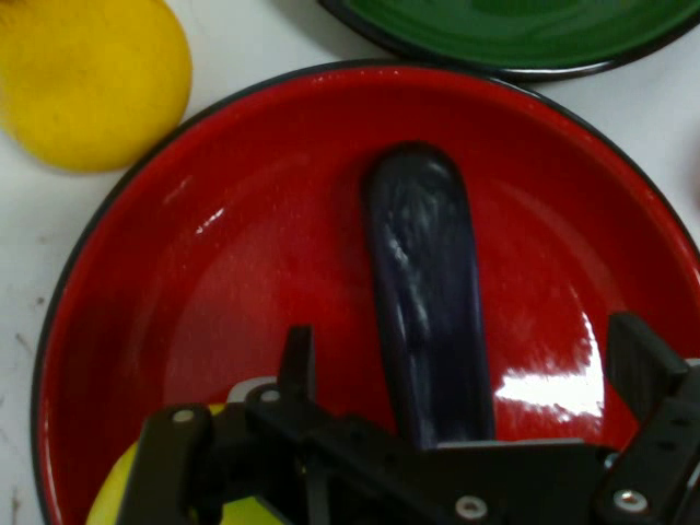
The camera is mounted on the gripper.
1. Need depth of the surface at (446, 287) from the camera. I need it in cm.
Close to 22.1 cm.
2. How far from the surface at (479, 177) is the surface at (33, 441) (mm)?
approx 180 mm
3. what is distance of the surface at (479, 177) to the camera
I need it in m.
0.252 m or so.
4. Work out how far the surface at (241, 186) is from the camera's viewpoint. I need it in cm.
Somewhere near 24.7 cm.
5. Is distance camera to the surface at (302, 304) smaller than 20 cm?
No
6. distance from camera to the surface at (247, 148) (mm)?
239 mm, roughly.
